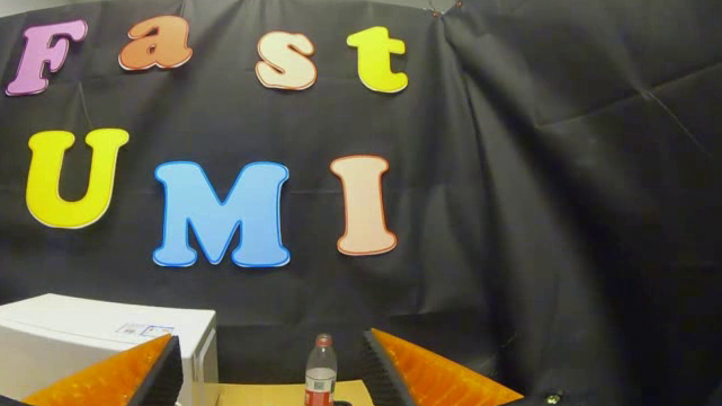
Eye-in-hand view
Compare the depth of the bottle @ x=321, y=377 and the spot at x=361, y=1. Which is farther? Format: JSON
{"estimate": "spot at x=361, y=1"}
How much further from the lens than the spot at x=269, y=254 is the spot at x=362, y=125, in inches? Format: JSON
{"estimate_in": 6.1}
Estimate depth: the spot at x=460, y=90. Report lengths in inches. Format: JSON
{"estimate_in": 43.6}
